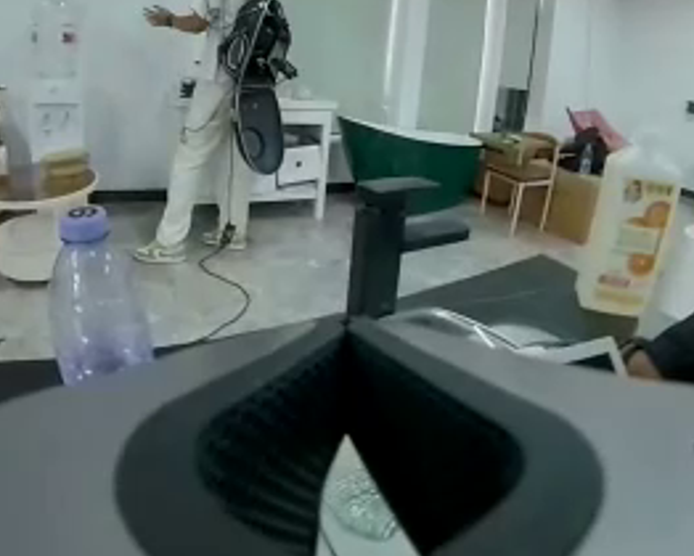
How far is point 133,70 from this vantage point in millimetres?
2096

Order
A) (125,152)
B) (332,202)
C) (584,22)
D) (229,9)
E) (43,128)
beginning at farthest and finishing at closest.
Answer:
1. (584,22)
2. (332,202)
3. (125,152)
4. (43,128)
5. (229,9)

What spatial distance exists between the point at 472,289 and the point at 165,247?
5.894ft

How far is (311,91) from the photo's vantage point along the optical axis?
8.599 feet

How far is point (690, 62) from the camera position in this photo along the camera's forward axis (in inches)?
119.81

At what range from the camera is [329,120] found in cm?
239.6

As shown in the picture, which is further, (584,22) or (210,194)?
(584,22)

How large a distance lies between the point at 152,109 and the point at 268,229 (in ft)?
3.654

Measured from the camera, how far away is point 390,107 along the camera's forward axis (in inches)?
123.24

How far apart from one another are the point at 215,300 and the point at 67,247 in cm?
163.6

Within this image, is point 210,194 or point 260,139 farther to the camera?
point 210,194

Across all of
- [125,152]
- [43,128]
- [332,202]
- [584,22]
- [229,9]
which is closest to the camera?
[229,9]

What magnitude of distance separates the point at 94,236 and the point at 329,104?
2.358 meters

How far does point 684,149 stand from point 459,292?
464.6cm

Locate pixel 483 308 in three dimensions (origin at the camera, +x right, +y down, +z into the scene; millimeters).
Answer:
(186, 48, 559)

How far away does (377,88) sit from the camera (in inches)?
119.02

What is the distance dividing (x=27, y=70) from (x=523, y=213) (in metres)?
3.582

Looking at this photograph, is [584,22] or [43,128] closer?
[43,128]

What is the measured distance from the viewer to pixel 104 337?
0.854 ft

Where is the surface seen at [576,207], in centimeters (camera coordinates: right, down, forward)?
(156.6, -39.1, 252.2)

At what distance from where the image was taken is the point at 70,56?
5.563 ft

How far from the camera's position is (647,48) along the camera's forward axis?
3.381m

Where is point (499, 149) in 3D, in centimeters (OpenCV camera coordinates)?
(122.1, -95.3, 293.2)
